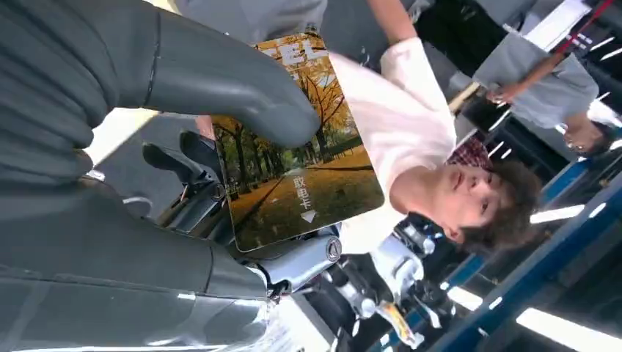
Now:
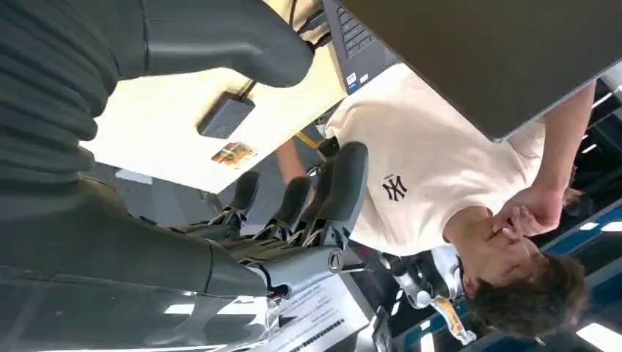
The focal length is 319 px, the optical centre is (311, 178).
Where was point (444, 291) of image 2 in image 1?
[388, 296]
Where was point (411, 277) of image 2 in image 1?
[353, 287]
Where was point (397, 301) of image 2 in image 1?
[356, 319]
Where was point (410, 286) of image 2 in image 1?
[353, 296]
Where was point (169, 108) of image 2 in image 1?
out of view
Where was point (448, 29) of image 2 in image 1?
out of view
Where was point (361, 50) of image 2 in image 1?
out of view
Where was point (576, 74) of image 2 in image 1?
out of view
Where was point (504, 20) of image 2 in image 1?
out of view
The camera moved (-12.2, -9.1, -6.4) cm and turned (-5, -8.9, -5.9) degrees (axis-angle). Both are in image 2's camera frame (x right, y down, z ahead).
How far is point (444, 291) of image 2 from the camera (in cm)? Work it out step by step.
Match in image 1: (388, 296)
Lens distortion: small
With the camera's turn undone = (388, 296) rotated by (5, 8.9, 5.9) degrees = (428, 280)
Disparity in x = 428 - 444 = -16 px
Pixels from centre = 428 - 311 = 117 px
Depth = (focal length · move right - pixels from centre · move ahead) / disparity = (319 · (-12.2) - 117 · (-6.4)) / (-16) = (-3891.8 - (-748.8)) / (-16) = -3143 / (-16) = 196.4 cm
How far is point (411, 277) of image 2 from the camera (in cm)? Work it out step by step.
Match in image 1: (353, 287)
Lens distortion: small
With the camera's turn undone = (353, 287) rotated by (5, 8.9, 5.9) degrees = (393, 266)
Disparity in x = 393 - 411 = -18 px
Pixels from centre = 393 - 311 = 82 px
Depth = (focal length · move right - pixels from centre · move ahead) / disparity = (319 · (-12.2) - 82 · (-6.4)) / (-18) = (-3891.8 - (-524.8)) / (-18) = -3367 / (-18) = 187.1 cm
